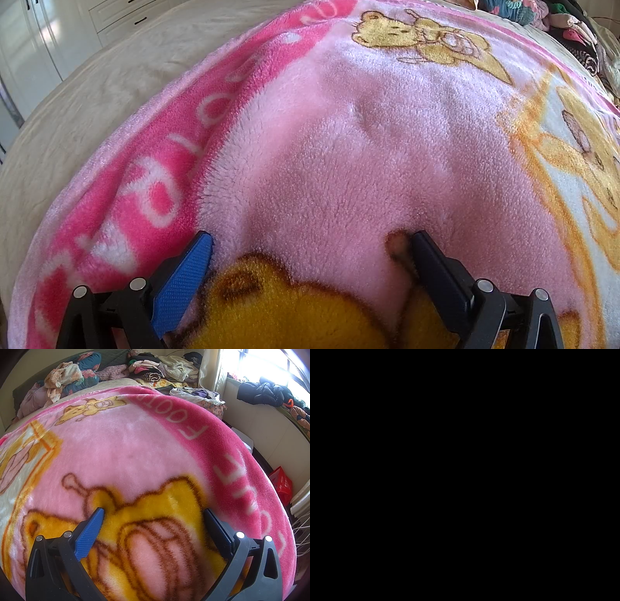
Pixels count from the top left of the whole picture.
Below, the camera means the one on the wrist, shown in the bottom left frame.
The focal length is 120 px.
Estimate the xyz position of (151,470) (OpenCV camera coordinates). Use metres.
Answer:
(-0.002, -0.006, 0.119)

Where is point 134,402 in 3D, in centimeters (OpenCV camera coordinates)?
(-4.6, -18.0, 24.8)

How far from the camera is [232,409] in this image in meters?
0.987

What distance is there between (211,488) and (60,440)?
0.237 m

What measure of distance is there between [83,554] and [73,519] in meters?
0.039

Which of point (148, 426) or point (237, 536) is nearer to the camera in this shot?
point (237, 536)

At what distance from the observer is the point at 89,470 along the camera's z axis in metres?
0.117

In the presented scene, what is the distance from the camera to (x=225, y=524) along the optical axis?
0.074 metres

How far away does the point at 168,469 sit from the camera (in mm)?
121

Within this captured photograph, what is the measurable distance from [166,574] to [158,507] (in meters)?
0.055

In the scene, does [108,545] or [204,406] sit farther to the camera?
[204,406]

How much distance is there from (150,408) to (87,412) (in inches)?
6.43

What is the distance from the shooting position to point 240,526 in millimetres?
77

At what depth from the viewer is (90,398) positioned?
0.318 meters

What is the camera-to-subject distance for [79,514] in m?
0.087

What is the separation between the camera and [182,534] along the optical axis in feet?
0.271

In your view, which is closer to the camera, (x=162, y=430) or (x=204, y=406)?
(x=162, y=430)
